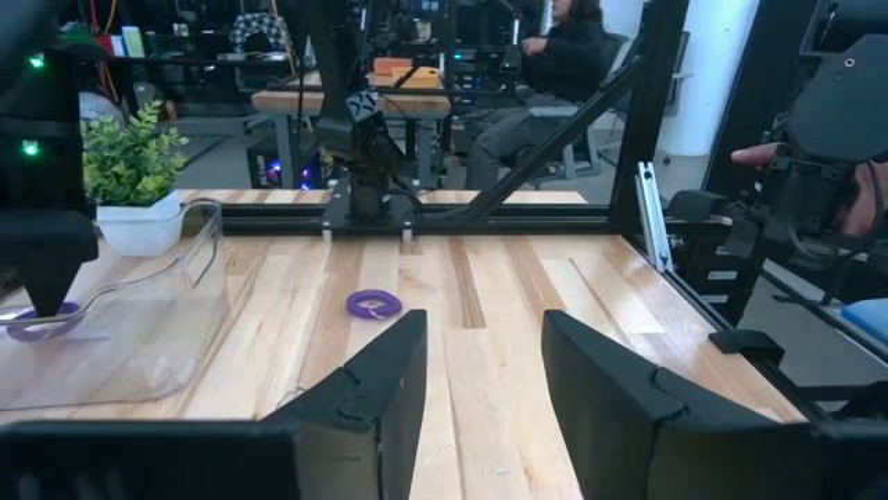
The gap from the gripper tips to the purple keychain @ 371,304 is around 37.1 cm.
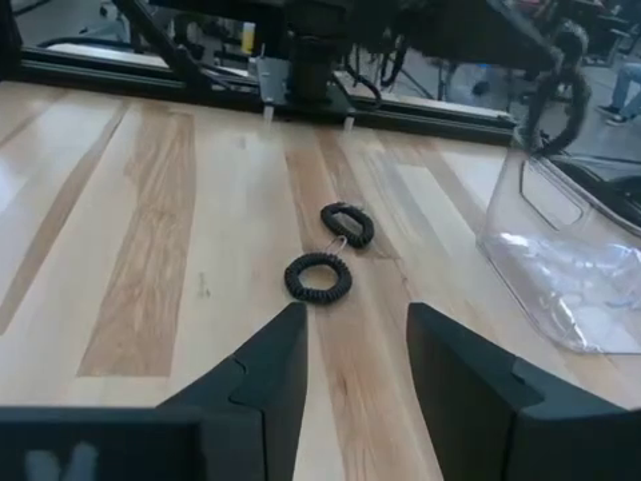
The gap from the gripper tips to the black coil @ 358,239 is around 25.4 cm.
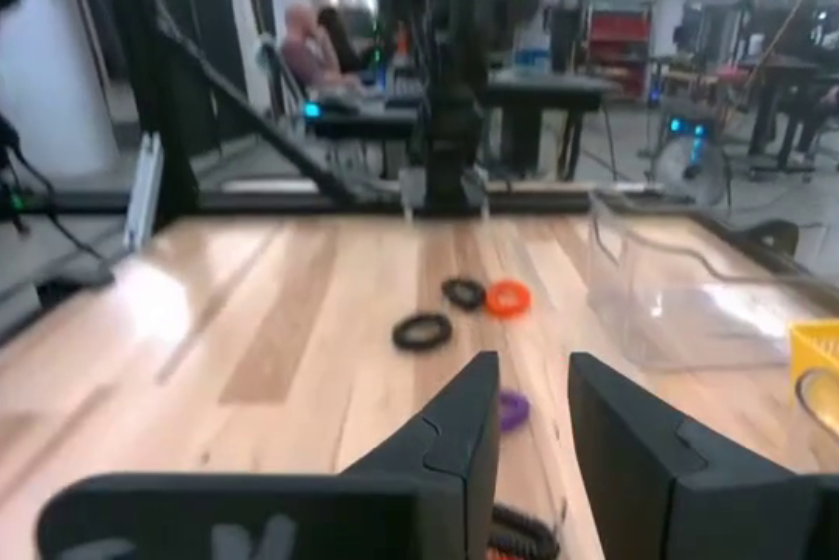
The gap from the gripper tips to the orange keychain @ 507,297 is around 38.0 cm.
